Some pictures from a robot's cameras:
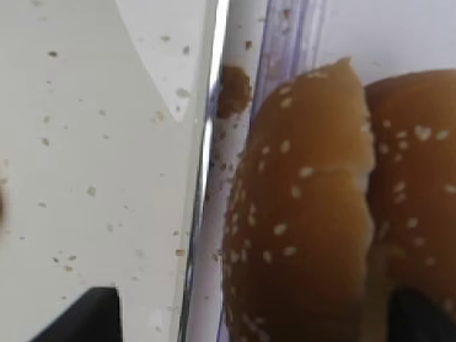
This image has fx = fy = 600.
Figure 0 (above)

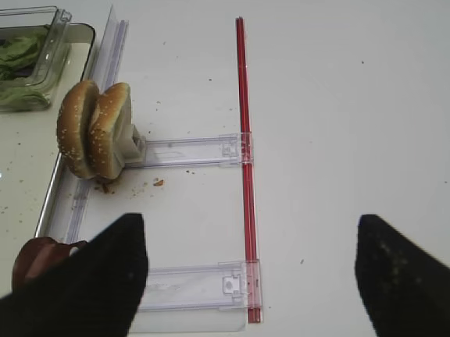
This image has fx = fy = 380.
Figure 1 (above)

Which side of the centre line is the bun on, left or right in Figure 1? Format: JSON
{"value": "left"}
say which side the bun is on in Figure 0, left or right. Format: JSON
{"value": "right"}
